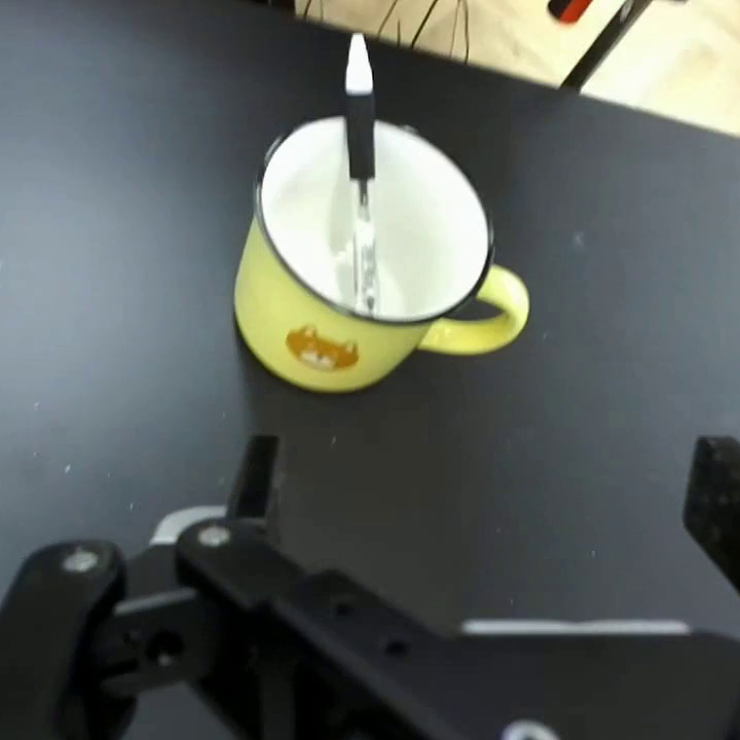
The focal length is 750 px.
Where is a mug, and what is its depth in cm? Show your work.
Pixel: (330, 347)
Edge pixels: (236, 283), (485, 212)
Span in the image = √((485 - 236)² + (283 - 212)²) = 259 px
Real span ≈ 10.5 cm
Depth = focal length × real span / span in the image = 750 × 10.5 / 259 = 30.4 cm
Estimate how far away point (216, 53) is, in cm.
40.5
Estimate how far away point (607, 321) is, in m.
0.41
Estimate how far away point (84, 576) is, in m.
0.10
